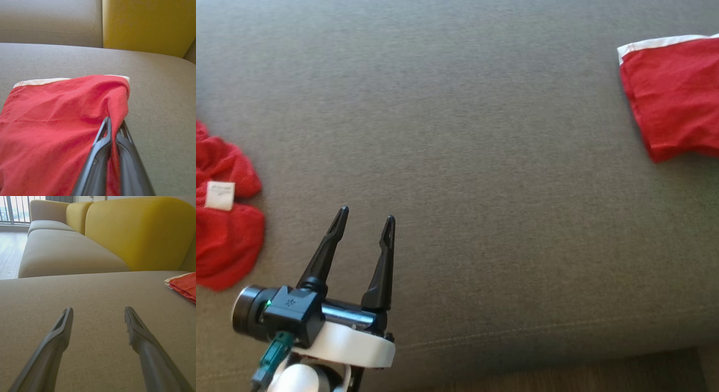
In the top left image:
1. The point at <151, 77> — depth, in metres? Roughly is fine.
Depth: 0.31 metres.
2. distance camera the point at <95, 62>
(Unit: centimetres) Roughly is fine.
I'd say 34 centimetres.
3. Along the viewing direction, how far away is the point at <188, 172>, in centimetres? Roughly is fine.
Approximately 18 centimetres.
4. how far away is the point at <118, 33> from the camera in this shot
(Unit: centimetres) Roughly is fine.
Looks like 42 centimetres.
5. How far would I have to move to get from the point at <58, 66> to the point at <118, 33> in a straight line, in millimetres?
The distance is about 225 millimetres.
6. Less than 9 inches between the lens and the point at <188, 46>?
no
